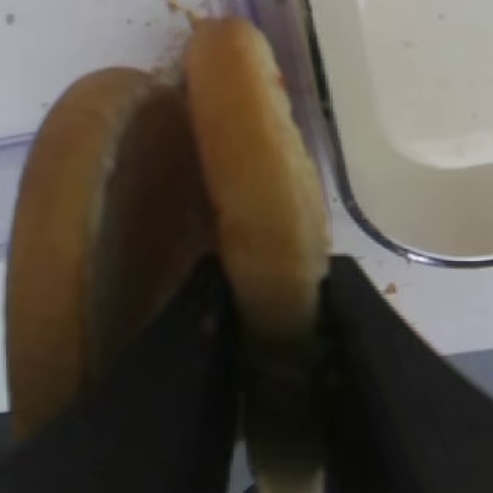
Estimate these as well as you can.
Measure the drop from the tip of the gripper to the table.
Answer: I'd estimate 6.7 centimetres.
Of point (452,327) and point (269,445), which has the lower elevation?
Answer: It's point (452,327).
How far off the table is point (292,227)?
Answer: Its height is 7.8 centimetres.
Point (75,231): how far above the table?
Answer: Its height is 7.4 centimetres.
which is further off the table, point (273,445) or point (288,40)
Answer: It's point (273,445).
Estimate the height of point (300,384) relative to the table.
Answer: Its height is 8.7 centimetres.
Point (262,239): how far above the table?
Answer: Its height is 7.9 centimetres.
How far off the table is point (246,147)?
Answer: Its height is 7.0 centimetres.
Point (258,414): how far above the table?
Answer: Its height is 8.8 centimetres.
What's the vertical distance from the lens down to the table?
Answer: The camera is at 15.3 centimetres.
